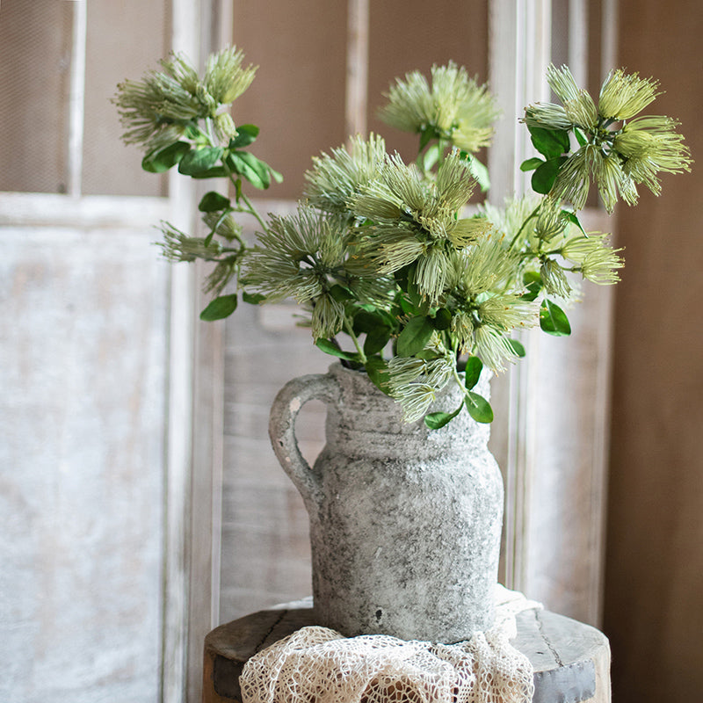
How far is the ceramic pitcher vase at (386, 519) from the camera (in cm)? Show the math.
Endpoints: (349, 368), (349, 635)
Actual size ≈ 23.5 cm
Size in the image = 635 - 368 = 267 px
Focal length ≈ 1910 px
Depth = focal length · actual size / size in the image = 1910 · 23.5 / 267 = 168.1 cm
